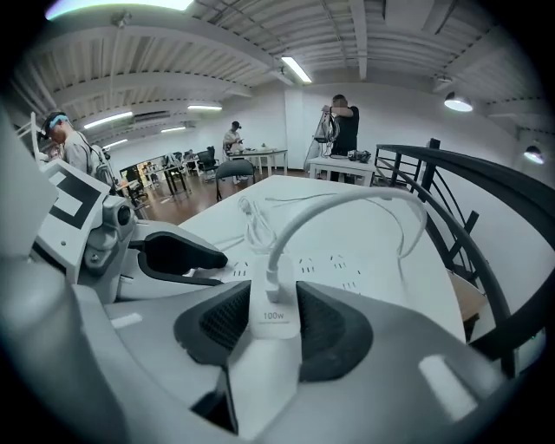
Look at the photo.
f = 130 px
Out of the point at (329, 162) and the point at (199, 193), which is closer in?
point at (329, 162)
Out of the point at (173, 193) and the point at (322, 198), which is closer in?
point at (322, 198)
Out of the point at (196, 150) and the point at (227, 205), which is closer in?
point at (227, 205)
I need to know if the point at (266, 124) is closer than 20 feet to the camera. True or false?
True.
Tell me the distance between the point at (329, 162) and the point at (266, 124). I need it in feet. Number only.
11.5
